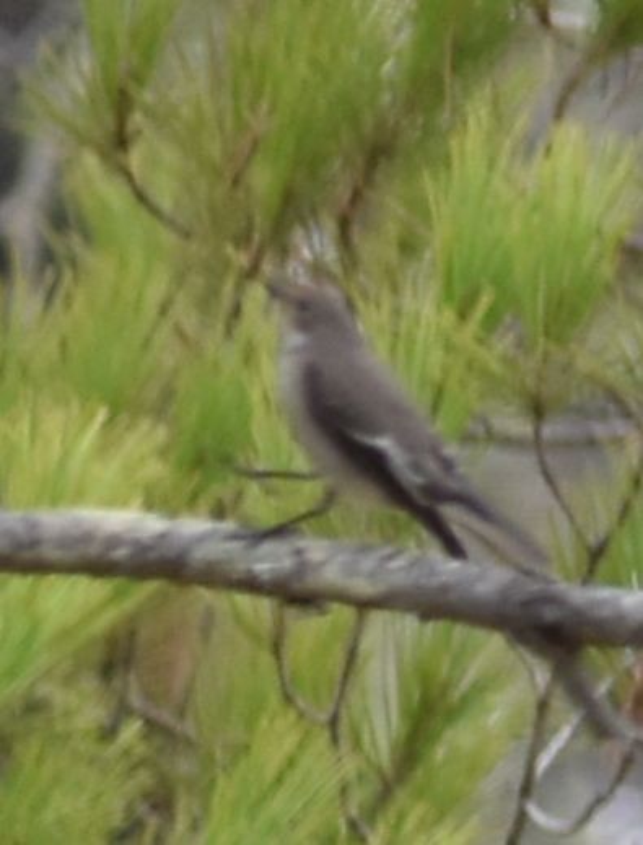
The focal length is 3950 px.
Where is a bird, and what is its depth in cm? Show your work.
Location: (375, 429)
Endpoints: (267, 282), (528, 569)
Size in the image = √((528 − 267)² + (569 − 282)²) = 388 px
Physical size ≈ 12.5 cm
Distance = focal length × physical size ÷ size in the image = 3950 × 12.5 ÷ 388 = 127.3 cm
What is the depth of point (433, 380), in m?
1.190
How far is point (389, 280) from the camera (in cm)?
126.5
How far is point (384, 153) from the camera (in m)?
1.302
